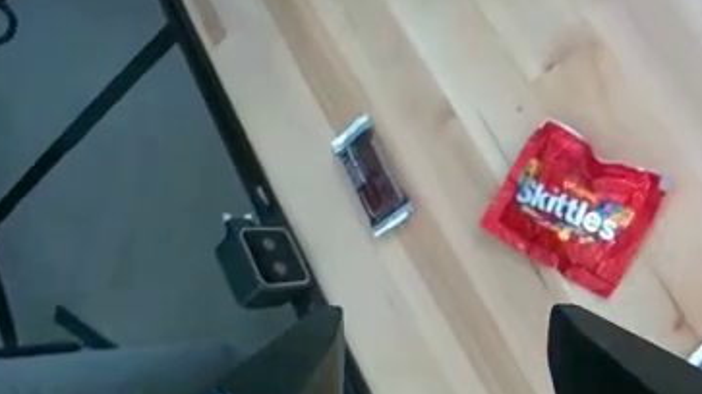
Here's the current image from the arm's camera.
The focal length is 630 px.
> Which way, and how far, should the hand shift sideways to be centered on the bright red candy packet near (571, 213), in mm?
Maybe 77 mm to the right.
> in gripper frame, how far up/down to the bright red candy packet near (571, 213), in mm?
It's 51 mm down.
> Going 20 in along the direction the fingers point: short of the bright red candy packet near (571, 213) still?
no
